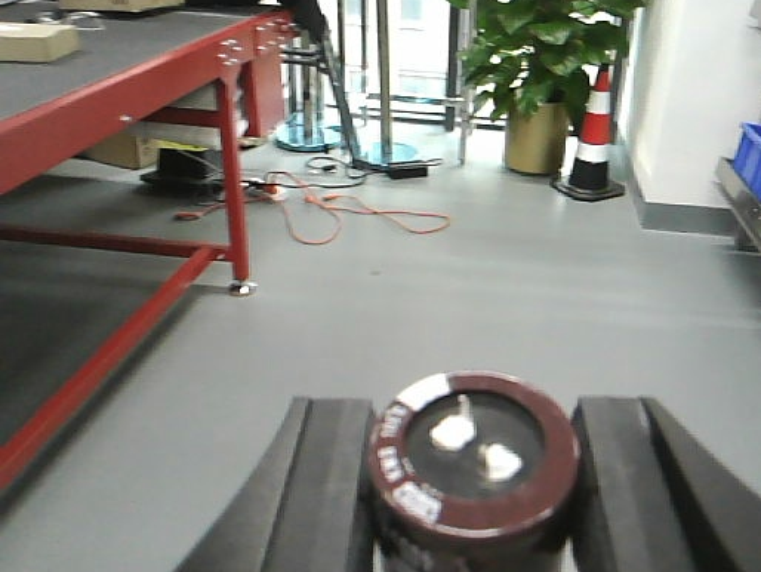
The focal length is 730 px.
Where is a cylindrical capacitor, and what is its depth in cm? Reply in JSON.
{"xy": [471, 449], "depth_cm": 10.1}
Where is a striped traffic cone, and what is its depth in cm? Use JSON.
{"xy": [587, 185], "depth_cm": 288.8}
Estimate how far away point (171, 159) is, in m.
2.723
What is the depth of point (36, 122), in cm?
121.7
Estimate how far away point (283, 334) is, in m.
2.008
